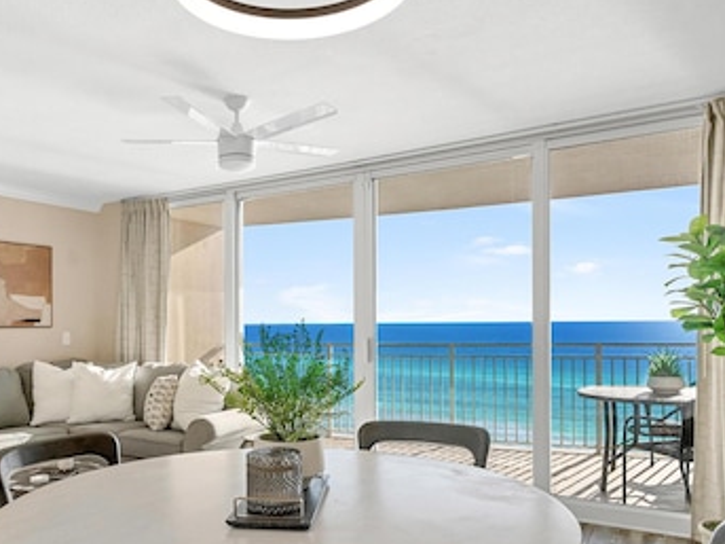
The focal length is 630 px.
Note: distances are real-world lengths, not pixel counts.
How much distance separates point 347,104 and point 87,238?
3445 mm

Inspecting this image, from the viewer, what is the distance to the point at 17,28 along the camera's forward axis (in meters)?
2.50

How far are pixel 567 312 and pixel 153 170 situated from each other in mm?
3126

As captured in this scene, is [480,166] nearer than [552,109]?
No

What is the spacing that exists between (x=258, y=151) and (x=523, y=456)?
320cm

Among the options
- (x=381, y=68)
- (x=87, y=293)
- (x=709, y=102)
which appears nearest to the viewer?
(x=381, y=68)

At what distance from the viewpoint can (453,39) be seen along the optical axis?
113 inches

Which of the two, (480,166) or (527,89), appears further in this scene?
(480,166)

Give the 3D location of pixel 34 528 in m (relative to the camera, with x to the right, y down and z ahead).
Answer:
(-0.68, 0.53, 1.18)

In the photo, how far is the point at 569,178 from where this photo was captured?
4.47 meters

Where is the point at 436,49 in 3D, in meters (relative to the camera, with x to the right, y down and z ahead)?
(0.30, -0.96, 2.97)

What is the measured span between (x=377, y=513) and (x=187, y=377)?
350 centimetres

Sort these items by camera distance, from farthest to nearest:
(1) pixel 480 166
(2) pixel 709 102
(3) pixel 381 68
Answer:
(1) pixel 480 166
(2) pixel 709 102
(3) pixel 381 68

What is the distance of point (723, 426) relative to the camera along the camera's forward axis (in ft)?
11.6

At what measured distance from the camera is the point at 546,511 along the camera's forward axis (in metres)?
1.42

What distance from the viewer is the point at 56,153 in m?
4.25

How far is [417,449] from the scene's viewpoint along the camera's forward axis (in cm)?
638

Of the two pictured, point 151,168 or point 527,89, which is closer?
point 527,89

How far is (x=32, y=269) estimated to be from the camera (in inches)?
207

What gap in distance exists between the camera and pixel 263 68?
120 inches

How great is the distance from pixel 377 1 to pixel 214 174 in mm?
3627

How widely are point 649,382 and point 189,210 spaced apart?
392 cm

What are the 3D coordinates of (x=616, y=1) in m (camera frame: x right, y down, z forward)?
(0.92, -0.99, 2.65)
